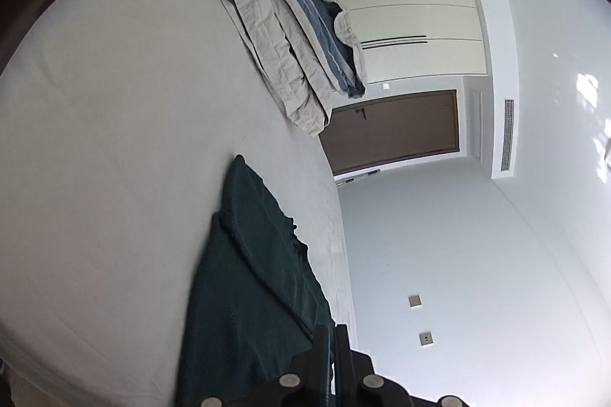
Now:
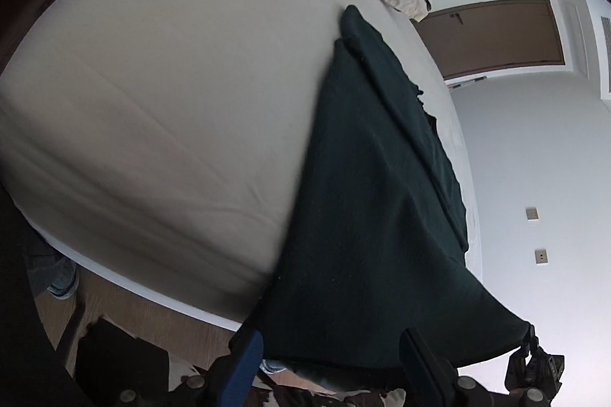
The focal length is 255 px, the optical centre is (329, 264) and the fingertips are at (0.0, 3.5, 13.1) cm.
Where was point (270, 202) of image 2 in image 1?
[163, 388]
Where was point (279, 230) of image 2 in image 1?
[170, 402]
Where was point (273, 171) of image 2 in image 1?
[163, 369]
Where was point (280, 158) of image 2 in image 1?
[167, 360]
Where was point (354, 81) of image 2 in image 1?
[223, 262]
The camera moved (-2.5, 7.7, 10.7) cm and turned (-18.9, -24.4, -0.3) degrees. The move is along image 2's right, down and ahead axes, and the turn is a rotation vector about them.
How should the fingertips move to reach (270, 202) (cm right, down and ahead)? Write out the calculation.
Match in image 1: (163, 388)
Lens distortion: too large to triangulate
Estimated depth ≈ 14.2 cm
Right of the camera ≈ -3.4 cm
Down from the camera ≈ -3.6 cm
Offset = (right, down, depth) - fingertips = (-3.4, -3.6, 14.2) - (0.0, 3.5, 13.1) = (-3.4, -7.1, 1.1) cm
Is that point where the fingertips would close? no
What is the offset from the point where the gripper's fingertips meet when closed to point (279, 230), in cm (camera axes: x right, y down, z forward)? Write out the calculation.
Match in image 1: (170, 402)
Lens distortion: too large to triangulate
Estimated depth ≈ 15.0 cm
Right of the camera = (x - centre x) · depth / focal length = (279 - 329) · 15.0 / 255 = -2.9 cm
Down from the camera = (y - centre y) · depth / focal length = (230 - 264) · 15.0 / 255 = -2.0 cm
Offset = (right, down, depth) - fingertips = (-2.9, -2.0, 15.0) - (0.0, 3.5, 13.1) = (-2.9, -5.5, 1.9) cm
Is that point where the fingertips would close? no
